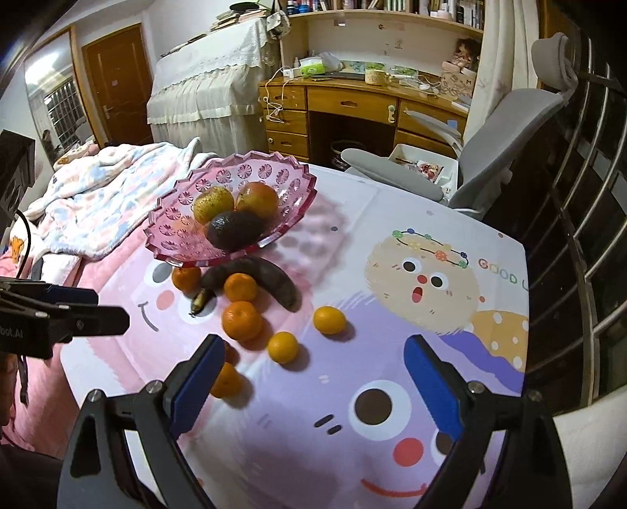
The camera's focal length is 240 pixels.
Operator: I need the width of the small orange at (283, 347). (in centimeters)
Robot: 3.4 cm
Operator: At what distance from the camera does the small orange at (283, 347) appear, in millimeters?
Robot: 234 mm
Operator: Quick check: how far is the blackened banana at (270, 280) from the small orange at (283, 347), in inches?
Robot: 3.5 in
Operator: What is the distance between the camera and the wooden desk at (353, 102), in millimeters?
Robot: 942 mm
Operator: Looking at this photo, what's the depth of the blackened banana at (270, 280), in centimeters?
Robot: 28.8 cm
